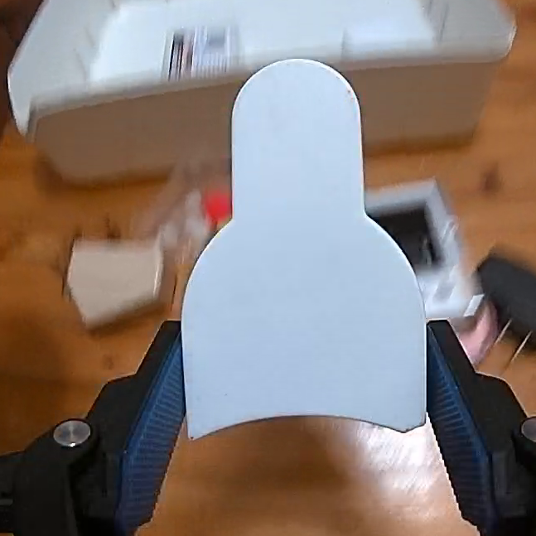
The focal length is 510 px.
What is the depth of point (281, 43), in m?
0.40
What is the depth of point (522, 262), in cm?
24.9
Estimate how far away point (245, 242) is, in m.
0.10
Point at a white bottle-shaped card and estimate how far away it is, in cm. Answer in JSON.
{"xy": [301, 270], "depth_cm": 10.3}
